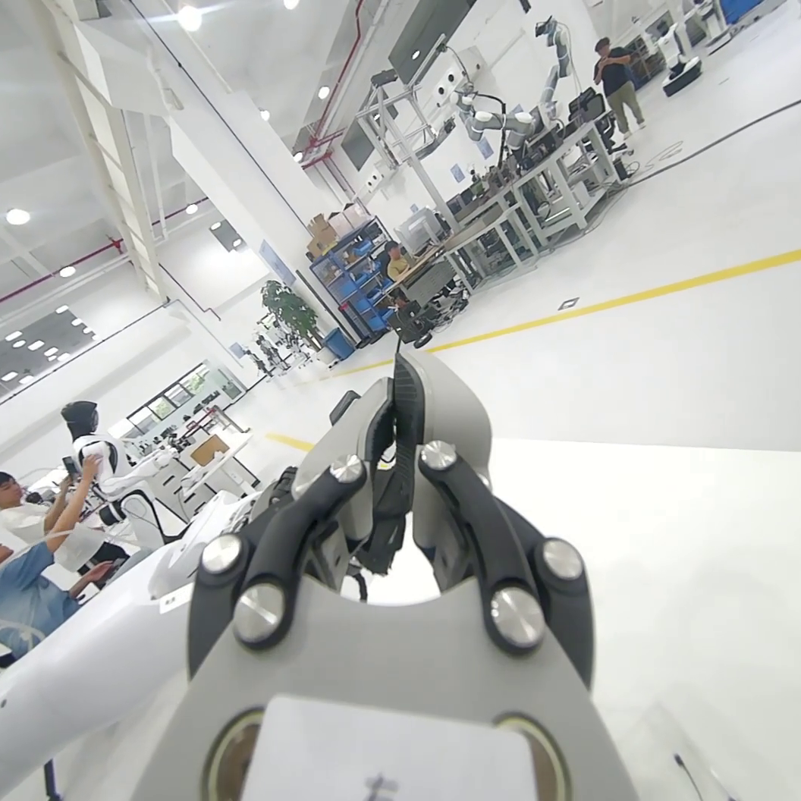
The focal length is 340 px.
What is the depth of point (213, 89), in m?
4.375
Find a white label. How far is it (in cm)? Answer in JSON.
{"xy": [317, 749], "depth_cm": 4.5}
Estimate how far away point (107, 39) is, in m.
3.292
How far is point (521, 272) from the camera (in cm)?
361.1
